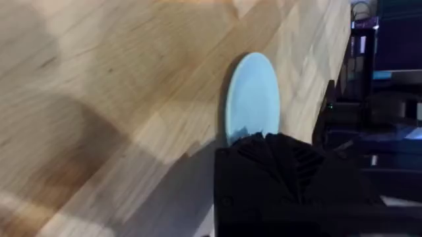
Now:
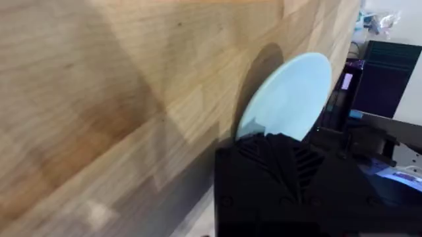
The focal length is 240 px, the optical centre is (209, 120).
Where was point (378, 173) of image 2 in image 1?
[407, 136]
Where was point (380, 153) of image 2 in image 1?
[403, 116]
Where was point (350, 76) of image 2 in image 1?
[364, 38]
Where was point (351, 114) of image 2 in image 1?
[376, 77]
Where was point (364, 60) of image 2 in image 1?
[377, 16]
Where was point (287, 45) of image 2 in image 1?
[256, 41]
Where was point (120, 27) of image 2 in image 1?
[46, 95]
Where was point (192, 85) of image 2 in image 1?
[146, 115]
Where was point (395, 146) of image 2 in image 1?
[418, 104]
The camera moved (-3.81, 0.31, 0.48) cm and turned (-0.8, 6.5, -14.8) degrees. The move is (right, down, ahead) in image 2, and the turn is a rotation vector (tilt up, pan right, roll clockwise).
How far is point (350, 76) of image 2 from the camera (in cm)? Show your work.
Match in image 1: (364, 38)
Lens distortion: small
With the camera's turn undone = (364, 38) rotated by (0.8, -6.5, 14.8) degrees = (343, 76)
Parallax in x = 343 − 350 = -7 px, too small to triangulate
Depth by eye ≈ 140.0 cm
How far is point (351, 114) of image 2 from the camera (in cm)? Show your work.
Match in image 1: (376, 77)
Lens distortion: small
With the camera's turn undone = (376, 77) rotated by (0.8, -6.5, 14.8) degrees = (344, 114)
Parallax in x = 344 − 351 = -7 px, too small to triangulate
Depth by eye ≈ 230.2 cm
